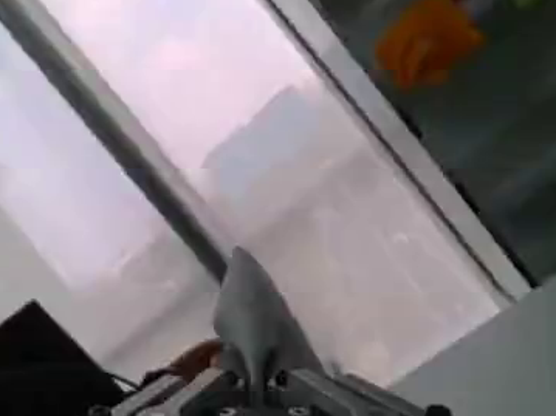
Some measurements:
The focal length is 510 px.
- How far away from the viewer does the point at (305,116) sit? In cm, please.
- About 172.4 centimetres.
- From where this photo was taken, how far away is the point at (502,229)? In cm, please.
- About 148.1 centimetres.
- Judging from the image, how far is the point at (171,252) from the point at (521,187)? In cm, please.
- About 118.1 centimetres.
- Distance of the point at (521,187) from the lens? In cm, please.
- About 112.6 centimetres.
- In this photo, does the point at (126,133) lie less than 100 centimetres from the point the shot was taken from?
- No.
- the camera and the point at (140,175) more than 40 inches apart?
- Yes.
